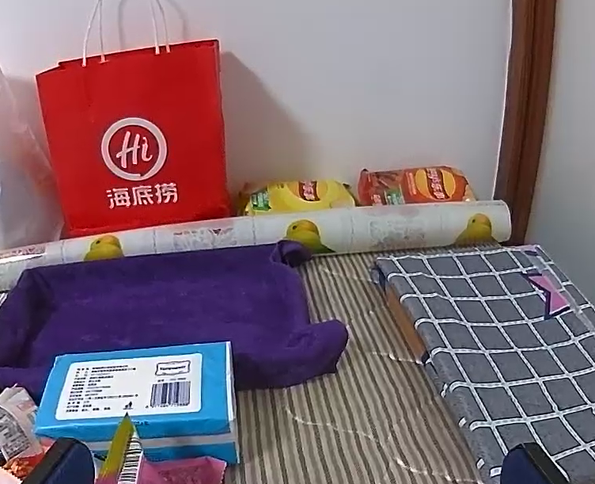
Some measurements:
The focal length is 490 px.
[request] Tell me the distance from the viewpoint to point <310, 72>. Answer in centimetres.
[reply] 69.3 cm.
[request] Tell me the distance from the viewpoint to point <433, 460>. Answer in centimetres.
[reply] 34.9 cm.
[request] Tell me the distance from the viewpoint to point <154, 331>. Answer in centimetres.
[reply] 49.8 cm.
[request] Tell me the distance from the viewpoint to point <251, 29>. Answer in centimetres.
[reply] 65.0 cm.
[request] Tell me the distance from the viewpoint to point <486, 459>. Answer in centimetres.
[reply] 31.6 cm.
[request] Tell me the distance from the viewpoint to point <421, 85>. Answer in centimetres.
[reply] 72.4 cm.
